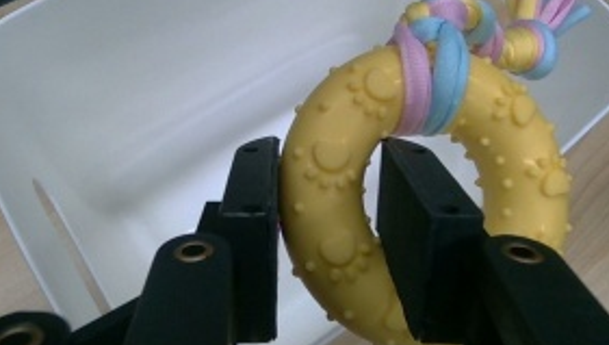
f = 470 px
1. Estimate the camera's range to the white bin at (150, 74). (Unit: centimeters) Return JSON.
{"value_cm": 27.3}
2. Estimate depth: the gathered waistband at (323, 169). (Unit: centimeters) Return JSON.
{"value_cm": null}
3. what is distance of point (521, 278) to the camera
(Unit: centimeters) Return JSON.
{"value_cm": 6.6}
